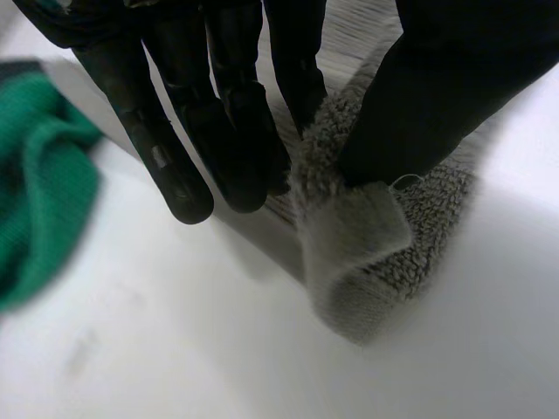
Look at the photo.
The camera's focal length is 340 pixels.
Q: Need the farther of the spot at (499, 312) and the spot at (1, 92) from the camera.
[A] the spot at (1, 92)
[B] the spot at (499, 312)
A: A
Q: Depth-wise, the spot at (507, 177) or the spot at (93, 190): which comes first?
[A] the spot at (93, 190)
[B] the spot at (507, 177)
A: B
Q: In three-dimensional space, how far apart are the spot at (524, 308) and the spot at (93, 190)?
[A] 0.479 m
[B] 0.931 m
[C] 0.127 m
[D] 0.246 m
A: D
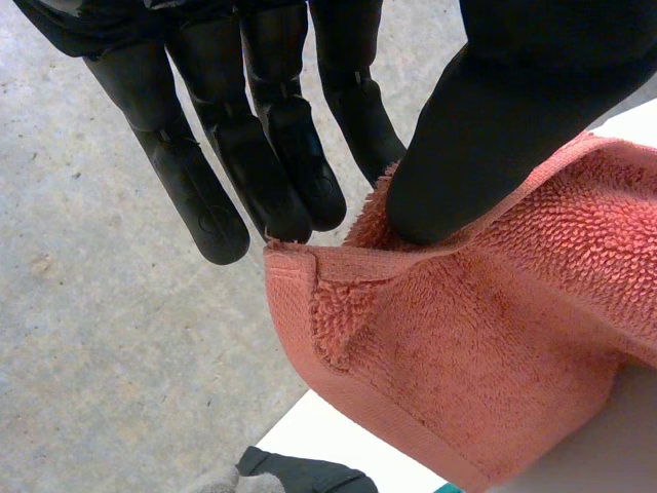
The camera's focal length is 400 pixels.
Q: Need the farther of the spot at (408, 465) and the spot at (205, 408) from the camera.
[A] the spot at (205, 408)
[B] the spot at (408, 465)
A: A
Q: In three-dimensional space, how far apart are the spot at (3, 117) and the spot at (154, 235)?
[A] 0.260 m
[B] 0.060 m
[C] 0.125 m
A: A
